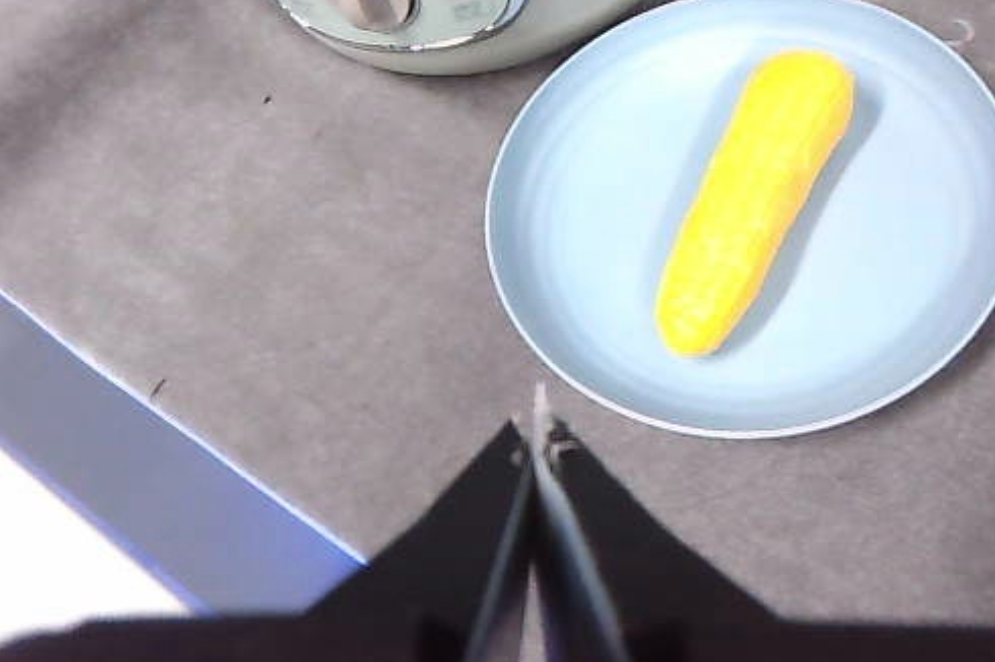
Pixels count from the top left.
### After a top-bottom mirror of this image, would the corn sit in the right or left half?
Right.

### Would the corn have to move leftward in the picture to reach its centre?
Yes.

